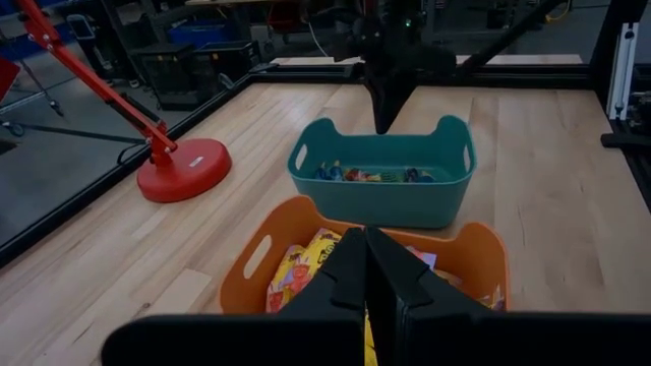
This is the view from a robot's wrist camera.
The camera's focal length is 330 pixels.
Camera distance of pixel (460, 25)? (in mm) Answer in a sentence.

From the lens, pixel (460, 25) is about 2794 mm away.

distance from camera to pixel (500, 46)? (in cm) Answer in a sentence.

The distance from the camera to pixel (500, 46) is 60.0 cm.

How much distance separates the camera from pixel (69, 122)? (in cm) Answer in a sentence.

From where the picture was taken, pixel (69, 122) is about 315.0 cm away.

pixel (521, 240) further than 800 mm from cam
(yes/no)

No.

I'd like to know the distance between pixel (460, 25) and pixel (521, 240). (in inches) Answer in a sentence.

Taking depth into account, pixel (460, 25) and pixel (521, 240) are 117.3 in apart.

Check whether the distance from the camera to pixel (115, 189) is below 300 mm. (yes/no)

No.

